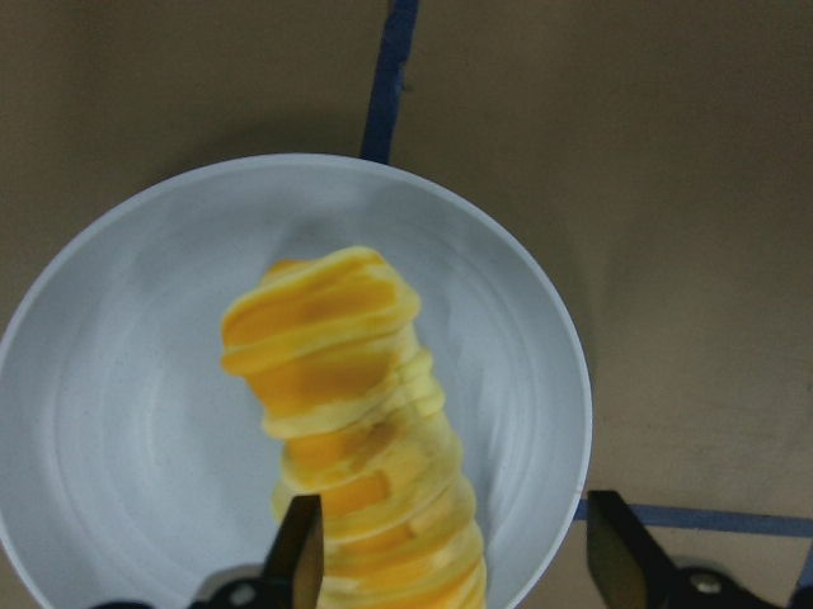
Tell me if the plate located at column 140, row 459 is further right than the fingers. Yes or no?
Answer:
no
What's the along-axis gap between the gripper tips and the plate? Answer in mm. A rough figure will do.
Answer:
52 millimetres
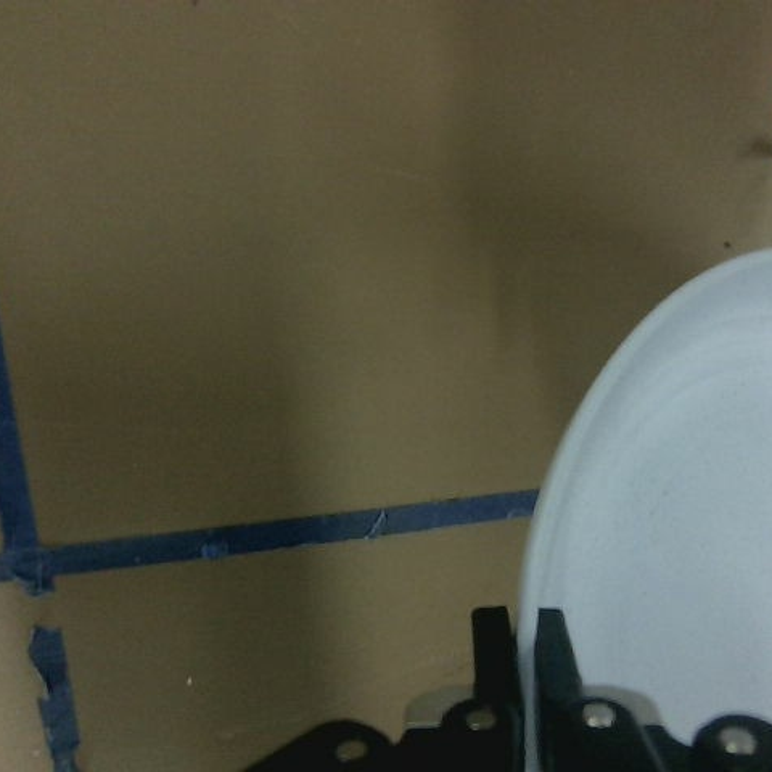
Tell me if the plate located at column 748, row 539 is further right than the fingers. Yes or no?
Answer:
yes
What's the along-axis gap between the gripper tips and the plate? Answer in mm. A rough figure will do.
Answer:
43 millimetres
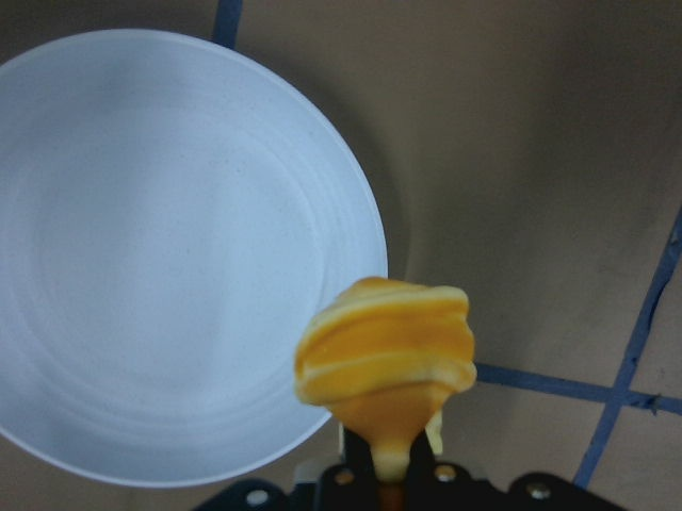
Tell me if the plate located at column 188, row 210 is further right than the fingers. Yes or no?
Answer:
no
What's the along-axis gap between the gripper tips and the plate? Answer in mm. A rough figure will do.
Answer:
77 millimetres
